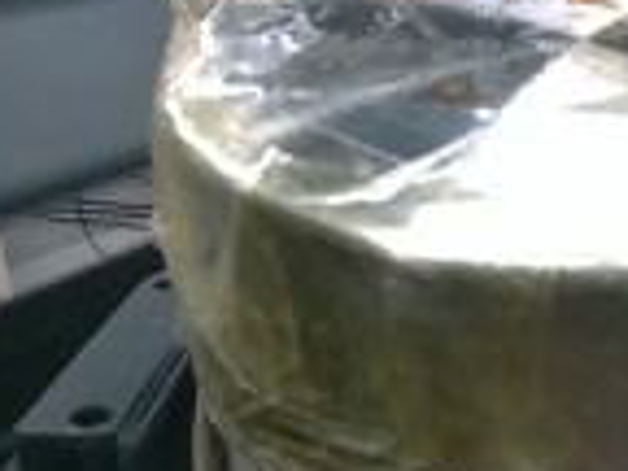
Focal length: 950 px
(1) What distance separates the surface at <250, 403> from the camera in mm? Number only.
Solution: 63
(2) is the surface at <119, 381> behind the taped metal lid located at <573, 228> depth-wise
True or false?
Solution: True
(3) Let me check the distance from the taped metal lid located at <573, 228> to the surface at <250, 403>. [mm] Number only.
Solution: 24
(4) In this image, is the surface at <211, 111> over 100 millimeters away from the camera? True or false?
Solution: False
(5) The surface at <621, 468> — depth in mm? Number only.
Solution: 54
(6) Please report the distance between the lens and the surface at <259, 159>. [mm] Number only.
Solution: 60
